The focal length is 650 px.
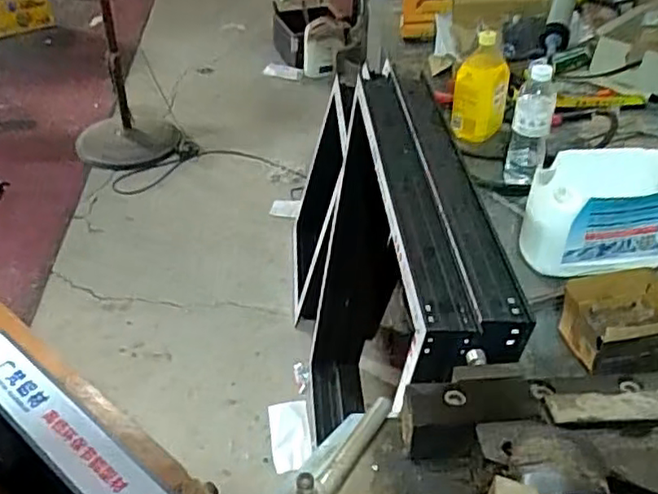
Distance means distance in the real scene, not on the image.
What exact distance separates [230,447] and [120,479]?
4.517ft

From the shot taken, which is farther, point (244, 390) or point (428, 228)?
point (244, 390)

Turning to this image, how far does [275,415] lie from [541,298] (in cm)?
105.2

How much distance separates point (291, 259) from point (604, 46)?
125.4cm

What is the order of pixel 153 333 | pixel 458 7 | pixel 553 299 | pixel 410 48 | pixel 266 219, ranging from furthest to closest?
pixel 266 219 → pixel 153 333 → pixel 410 48 → pixel 458 7 → pixel 553 299

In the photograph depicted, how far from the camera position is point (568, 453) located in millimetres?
479

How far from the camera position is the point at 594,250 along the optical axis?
942 millimetres

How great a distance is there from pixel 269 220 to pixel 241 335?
0.66 meters

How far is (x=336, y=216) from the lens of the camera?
1.82m

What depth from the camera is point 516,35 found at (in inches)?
61.09

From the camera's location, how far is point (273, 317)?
2.10 metres

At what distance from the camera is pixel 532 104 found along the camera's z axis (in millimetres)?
1104

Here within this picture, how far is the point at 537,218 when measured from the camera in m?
0.95

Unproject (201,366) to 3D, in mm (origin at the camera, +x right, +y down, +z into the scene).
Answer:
(-384, 359, 1960)

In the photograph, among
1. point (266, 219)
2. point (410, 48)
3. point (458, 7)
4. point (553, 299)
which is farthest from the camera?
point (266, 219)

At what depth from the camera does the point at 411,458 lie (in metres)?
0.57

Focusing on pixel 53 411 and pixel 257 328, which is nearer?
pixel 53 411

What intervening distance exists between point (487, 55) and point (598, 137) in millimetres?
272

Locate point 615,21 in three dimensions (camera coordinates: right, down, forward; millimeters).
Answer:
(656, -516, 1520)

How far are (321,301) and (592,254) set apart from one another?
1.14 metres

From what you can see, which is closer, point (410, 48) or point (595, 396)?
point (595, 396)

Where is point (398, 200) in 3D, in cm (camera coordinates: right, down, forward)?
(10.7, -7.2, 101.1)

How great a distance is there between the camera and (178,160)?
287.5 centimetres
